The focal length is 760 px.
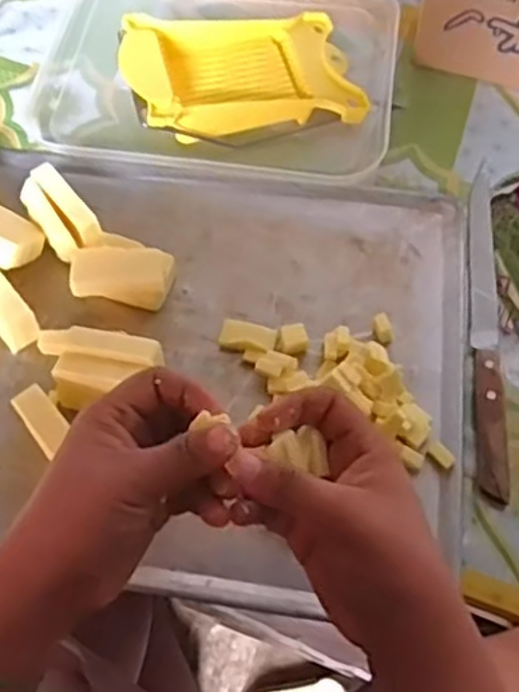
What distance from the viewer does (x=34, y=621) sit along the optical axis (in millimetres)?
351

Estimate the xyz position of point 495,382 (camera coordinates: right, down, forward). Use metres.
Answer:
(0.161, 0.024, 0.529)

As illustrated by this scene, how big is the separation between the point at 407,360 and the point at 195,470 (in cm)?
23.7

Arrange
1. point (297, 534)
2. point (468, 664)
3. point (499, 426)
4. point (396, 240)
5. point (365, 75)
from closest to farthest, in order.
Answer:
1. point (468, 664)
2. point (297, 534)
3. point (499, 426)
4. point (396, 240)
5. point (365, 75)

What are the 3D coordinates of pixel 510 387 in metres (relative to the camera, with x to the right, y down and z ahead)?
(0.169, 0.028, 0.523)

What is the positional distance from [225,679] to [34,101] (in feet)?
2.928

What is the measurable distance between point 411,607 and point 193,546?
0.176 meters

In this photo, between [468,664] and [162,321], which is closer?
[468,664]

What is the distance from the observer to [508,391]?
52.5cm

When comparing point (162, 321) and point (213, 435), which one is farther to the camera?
point (162, 321)

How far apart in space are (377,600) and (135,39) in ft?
1.570

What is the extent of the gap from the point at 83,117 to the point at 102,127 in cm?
2.1

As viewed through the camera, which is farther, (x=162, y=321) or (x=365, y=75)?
(x=365, y=75)

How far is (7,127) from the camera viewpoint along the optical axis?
65.0cm

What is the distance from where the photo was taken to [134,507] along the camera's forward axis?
0.360 metres

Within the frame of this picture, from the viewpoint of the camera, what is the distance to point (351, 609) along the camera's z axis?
1.223 ft

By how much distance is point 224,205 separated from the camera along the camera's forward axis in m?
0.607

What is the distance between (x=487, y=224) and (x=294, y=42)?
238 mm

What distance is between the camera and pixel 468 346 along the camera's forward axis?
21.61 inches

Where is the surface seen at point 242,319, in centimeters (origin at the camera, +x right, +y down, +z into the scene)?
(-1.3, -2.0, 56.6)

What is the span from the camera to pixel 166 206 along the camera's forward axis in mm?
602

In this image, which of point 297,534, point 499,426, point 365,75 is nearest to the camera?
point 297,534

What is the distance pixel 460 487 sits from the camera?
0.504m
